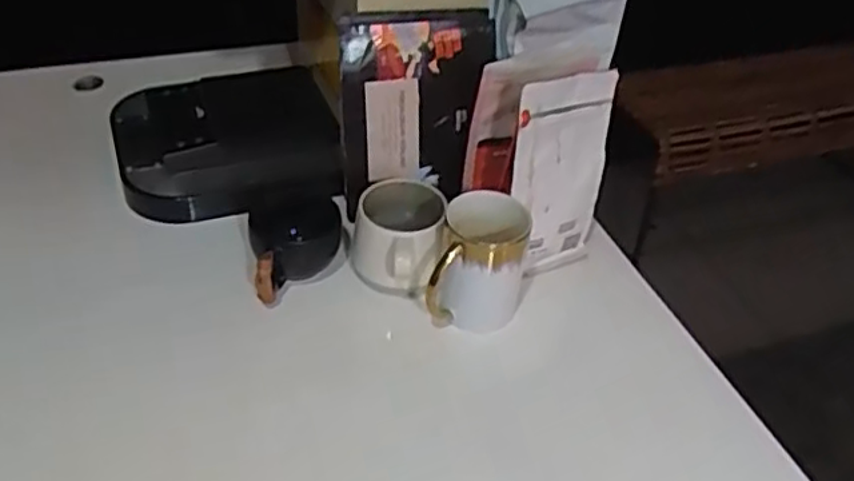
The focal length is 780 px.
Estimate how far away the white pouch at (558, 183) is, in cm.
70.3
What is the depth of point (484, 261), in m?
0.63
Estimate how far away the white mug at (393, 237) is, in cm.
69.4
